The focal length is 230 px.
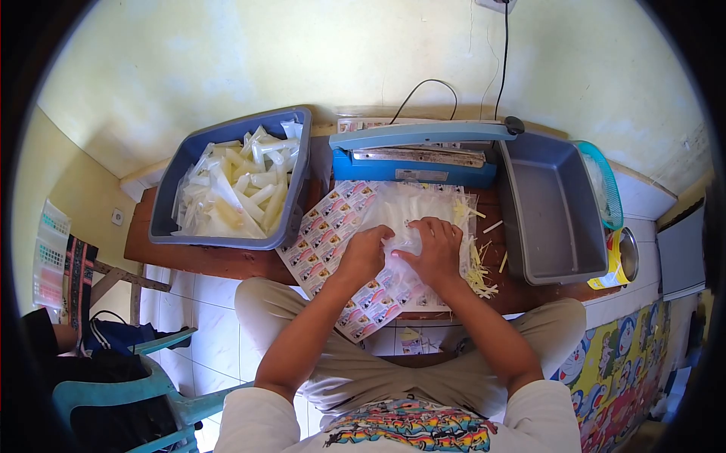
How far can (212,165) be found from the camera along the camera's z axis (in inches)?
21.30

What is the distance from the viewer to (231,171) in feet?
1.693

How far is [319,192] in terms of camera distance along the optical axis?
23.41 inches

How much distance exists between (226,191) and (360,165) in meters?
0.323

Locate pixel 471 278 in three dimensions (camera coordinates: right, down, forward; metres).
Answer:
(0.236, 0.096, 0.477)

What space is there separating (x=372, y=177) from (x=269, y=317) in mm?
393

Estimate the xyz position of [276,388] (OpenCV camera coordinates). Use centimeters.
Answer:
(-14.4, 24.5, 28.9)

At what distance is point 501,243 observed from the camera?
0.499 meters

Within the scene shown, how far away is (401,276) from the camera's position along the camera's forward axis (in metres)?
0.477

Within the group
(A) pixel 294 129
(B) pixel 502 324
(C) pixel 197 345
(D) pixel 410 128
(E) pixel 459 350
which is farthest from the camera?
(C) pixel 197 345

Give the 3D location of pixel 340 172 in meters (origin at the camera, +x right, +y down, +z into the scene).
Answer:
(-0.063, -0.154, 0.550)

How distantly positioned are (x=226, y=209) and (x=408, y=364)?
619 mm

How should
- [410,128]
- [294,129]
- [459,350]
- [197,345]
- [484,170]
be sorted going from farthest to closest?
[197,345] > [459,350] > [294,129] > [484,170] > [410,128]

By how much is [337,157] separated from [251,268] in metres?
0.347

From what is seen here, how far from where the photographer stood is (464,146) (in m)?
0.555

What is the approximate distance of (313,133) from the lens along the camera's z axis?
571 mm

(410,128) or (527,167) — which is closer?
(410,128)

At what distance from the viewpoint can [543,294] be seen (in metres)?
0.453

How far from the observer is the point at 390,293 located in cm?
48.0

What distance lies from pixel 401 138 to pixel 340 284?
0.316 meters

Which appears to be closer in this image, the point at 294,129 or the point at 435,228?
the point at 435,228

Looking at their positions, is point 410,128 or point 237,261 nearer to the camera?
point 410,128

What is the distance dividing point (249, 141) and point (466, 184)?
57.4cm
